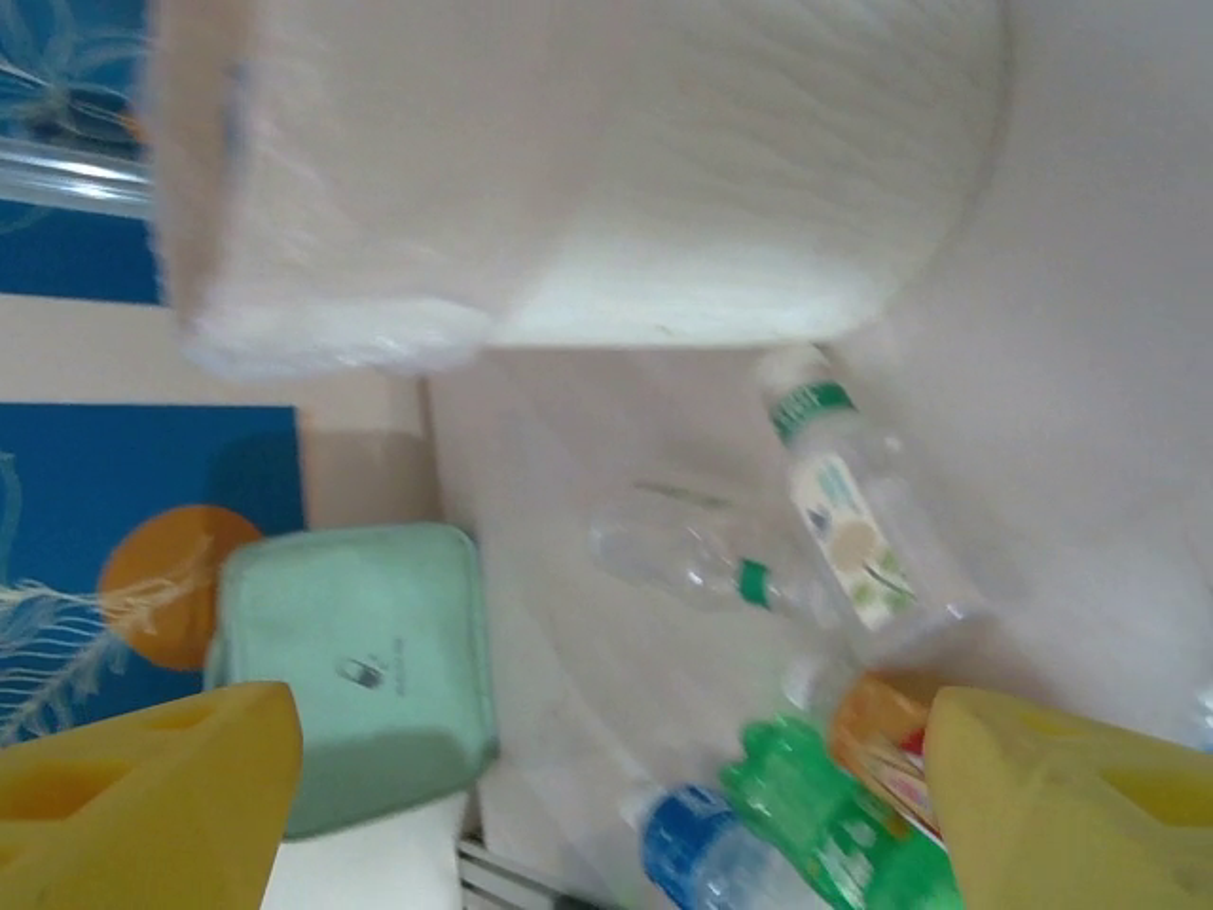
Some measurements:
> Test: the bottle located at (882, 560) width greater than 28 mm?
yes
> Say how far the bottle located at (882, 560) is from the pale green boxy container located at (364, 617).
500 mm
